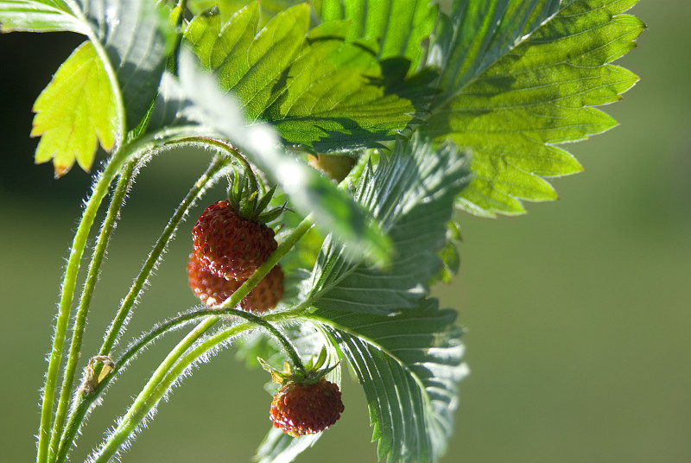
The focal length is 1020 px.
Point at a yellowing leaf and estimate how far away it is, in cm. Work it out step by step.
Location: (76, 112)
Edges: (59, 176), (91, 45)
Size in pixels = sqrt((91 - 59)^2 + (176 - 45)^2) = 135 px
True size: about 1.8 cm
Depth = focal length * true size / size in pixels = 1020 * 1.8 / 135 = 13.6 cm
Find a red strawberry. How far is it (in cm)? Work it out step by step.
Location: (227, 288)
Edges: (187, 280), (282, 295)
Size in pixels = sqrt((282 - 187)^2 + (295 - 280)^2) = 96 px
True size: about 1.3 cm
Depth = focal length * true size / size in pixels = 1020 * 1.3 / 96 = 13.8 cm
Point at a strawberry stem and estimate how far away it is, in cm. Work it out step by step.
Location: (158, 252)
Edges: (96, 371), (218, 155)
Size in pixels = sqrt((218 - 96)^2 + (371 - 155)^2) = 248 px
True size: about 3.0 cm
Depth = focal length * true size / size in pixels = 1020 * 3.0 / 248 = 12.3 cm
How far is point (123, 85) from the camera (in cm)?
10.8
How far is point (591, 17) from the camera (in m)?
0.13
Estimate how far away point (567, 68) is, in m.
0.13
